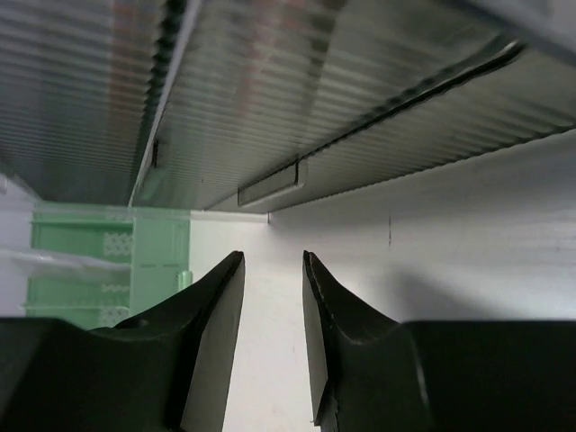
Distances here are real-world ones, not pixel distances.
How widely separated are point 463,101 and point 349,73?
0.099 ft

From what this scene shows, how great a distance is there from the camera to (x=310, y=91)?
85 mm

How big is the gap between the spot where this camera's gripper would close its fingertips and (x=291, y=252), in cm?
11.0

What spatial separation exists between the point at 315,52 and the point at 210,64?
22 millimetres

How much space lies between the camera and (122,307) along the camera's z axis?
0.779m

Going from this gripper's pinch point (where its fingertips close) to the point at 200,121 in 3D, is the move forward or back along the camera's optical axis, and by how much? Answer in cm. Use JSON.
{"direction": "back", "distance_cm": 4.7}

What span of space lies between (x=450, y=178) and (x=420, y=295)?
0.050 meters

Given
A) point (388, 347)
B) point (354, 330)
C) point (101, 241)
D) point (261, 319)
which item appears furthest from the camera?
point (101, 241)

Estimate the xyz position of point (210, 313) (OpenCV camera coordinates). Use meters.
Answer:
(-0.019, 0.022, 0.085)

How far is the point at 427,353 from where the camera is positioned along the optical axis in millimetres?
32

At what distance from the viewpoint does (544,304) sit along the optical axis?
0.344 feet

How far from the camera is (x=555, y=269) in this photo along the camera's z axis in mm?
102

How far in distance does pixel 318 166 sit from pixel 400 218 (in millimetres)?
47

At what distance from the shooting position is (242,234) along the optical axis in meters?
0.360

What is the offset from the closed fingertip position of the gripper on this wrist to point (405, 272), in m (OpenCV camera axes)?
(0.058, 0.006, 0.007)

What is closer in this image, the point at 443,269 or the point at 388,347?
the point at 388,347

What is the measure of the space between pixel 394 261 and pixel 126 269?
0.546m

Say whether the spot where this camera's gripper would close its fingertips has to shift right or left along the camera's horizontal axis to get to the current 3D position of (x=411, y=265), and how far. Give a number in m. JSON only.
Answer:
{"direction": "right", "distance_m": 0.060}

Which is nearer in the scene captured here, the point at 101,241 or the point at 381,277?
the point at 381,277

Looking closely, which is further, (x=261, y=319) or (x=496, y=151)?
(x=261, y=319)

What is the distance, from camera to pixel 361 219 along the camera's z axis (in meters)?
0.186

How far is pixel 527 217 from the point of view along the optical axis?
0.362 ft

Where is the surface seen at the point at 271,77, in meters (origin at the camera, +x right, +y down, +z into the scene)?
(-0.004, -0.032, 0.078)

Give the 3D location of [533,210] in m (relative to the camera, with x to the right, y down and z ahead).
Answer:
(0.076, -0.004, 0.109)

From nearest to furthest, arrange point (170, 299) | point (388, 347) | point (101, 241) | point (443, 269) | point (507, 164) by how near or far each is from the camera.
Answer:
point (388, 347) < point (170, 299) < point (507, 164) < point (443, 269) < point (101, 241)

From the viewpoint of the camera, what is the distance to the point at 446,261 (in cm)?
13.7

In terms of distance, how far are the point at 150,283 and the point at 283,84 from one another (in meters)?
0.563
